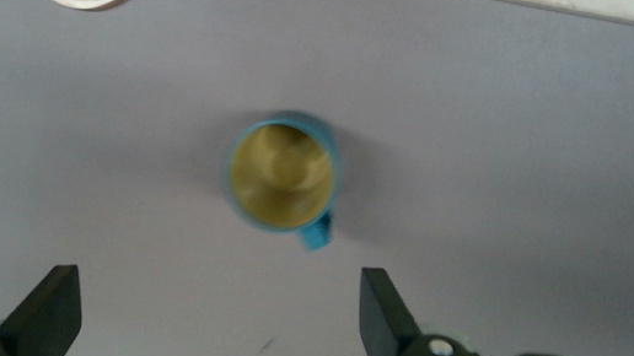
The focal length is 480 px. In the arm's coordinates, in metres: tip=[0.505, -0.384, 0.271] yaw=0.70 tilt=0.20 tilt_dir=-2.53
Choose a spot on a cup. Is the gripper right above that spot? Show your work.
Cup: pixel (283, 167)
Where the gripper would land: (298, 161)
Offset right in the image ≈ -0.014 m
Offset up in the image ≈ -0.005 m
Image right, in the arm's axes = (cos(yaw), sin(yaw)) = (cos(0.70), sin(0.70)) = (0.765, 0.644)
Image up, in the arm's axes = (-sin(yaw), cos(yaw)) = (-0.644, 0.765)
Move = offset right × image right + offset up × image up = -0.014 × (0.765, 0.644) + (-0.005) × (-0.644, 0.765) = (-0.007, -0.013) m
New position = tip + move = (0.505, -0.384) + (-0.007, -0.013) = (0.498, -0.397) m
Distance to move = √((-0.007)² + (-0.013)²) = 0.015 m
Lined up (within 0.02 m)? 0.015 < 0.02, so yes
